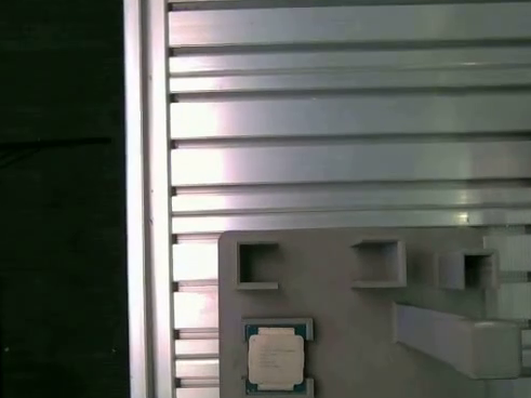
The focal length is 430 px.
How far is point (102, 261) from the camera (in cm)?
120.3
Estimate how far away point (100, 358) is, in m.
1.19
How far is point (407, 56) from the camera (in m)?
0.36
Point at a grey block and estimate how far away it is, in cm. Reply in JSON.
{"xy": [480, 347], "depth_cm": 21.0}
